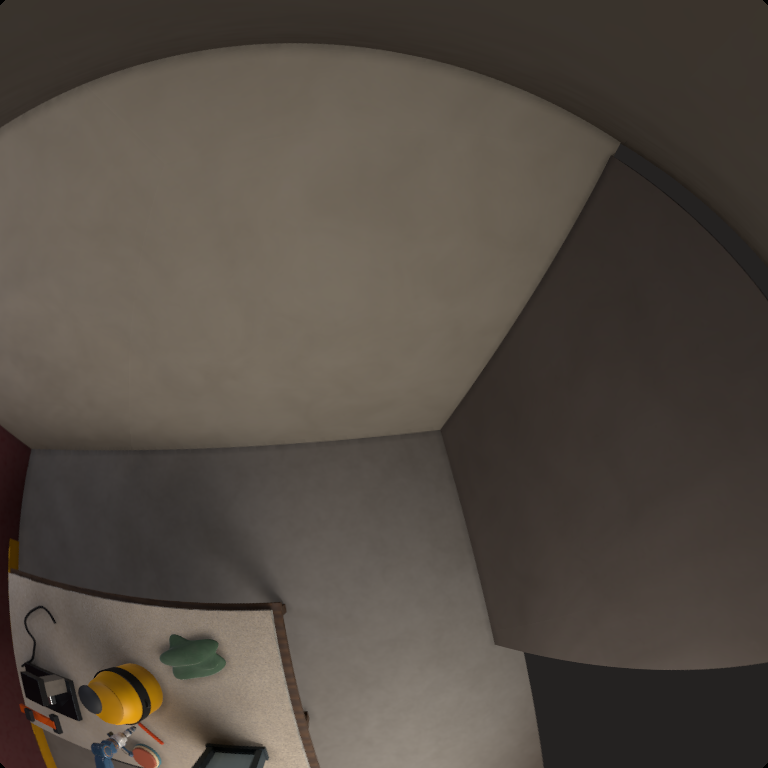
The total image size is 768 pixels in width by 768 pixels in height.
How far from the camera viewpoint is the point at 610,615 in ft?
2.872

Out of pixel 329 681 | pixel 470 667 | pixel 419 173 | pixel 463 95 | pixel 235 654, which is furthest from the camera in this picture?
pixel 470 667

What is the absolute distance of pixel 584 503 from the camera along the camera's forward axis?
1.135m

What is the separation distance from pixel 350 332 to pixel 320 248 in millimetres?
471

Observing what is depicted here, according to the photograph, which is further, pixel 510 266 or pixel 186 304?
pixel 510 266

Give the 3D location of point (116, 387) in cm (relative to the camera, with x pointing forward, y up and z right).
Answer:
(137.6, -1.9, -148.4)

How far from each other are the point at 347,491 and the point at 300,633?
1065 millimetres

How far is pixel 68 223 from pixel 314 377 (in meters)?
1.369

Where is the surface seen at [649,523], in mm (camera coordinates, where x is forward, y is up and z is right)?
(801, -492, 937)

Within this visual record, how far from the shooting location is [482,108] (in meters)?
0.683

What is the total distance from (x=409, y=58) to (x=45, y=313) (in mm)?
1679

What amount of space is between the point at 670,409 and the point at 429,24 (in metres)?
1.141

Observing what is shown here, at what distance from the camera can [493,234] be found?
1106mm

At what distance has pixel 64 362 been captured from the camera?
1105mm

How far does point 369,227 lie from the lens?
1011 millimetres

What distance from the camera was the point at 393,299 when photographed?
1.323 m

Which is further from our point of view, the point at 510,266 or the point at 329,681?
the point at 329,681

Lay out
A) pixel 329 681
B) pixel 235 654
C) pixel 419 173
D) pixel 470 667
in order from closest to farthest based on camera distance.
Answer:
pixel 419 173, pixel 235 654, pixel 329 681, pixel 470 667

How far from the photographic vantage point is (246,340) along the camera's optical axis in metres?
1.346

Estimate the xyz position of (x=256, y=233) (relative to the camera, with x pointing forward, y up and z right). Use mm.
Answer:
(934, 495, -419)

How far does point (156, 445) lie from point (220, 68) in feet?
7.786

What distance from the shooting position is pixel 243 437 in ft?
6.947
